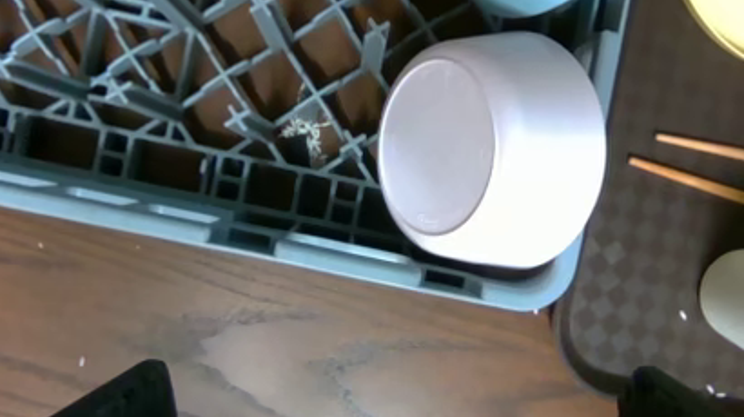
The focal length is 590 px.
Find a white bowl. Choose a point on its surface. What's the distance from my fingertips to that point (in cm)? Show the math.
Where the fingertips would meet: at (394, 393), depth ≈ 9.5 cm
White bowl: at (496, 147), depth ≈ 23.6 cm
Ahead = object depth - fingertip depth = 23.6 - 9.5 = 14.1 cm
Right of the fingertips ≈ 3.9 cm
Down from the fingertips ≈ -4.9 cm
Straight-line distance = √(ahead² + right² + down²) = √(14.1² + 3.9² + (-4.9)²) = 15.4 cm
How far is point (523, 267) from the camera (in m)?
0.274
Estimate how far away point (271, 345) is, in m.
0.356
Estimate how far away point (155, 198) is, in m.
0.309
